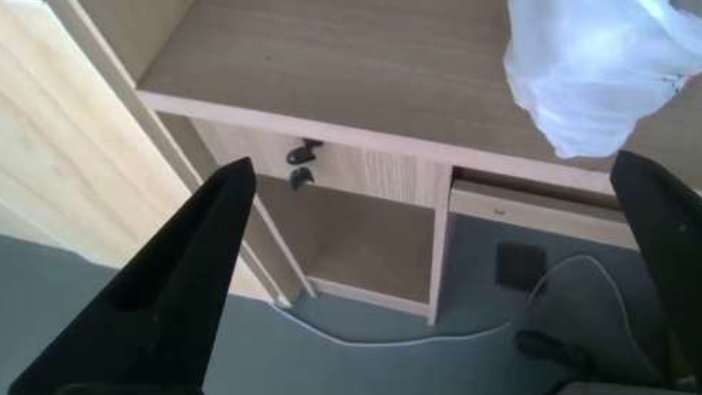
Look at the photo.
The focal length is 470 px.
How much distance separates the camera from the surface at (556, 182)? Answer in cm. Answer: The depth is 36.0 cm.
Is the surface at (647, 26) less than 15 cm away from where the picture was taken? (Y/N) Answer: N
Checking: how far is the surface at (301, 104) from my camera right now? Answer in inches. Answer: Looks like 15.4 in.
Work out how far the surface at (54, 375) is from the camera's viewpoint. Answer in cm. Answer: Looks like 7.3 cm.
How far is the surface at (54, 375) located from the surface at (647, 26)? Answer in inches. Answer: My estimate is 11.9 in.
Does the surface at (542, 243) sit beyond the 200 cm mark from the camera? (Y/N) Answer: N
